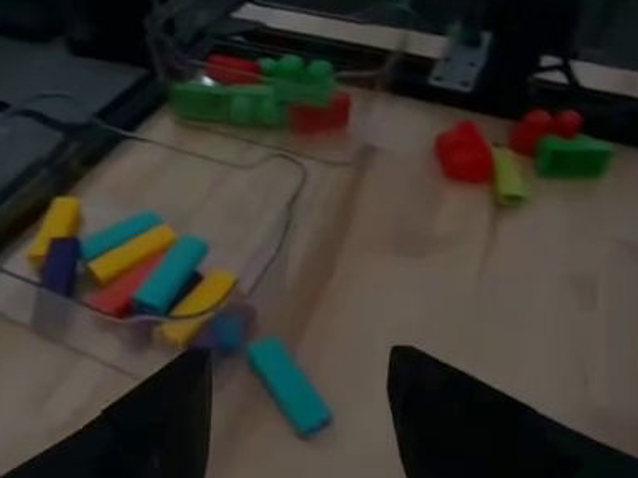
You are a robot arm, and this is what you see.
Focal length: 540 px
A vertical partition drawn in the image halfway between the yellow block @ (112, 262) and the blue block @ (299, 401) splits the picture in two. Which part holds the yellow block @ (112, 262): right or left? left
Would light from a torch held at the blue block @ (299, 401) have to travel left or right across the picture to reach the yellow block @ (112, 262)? left
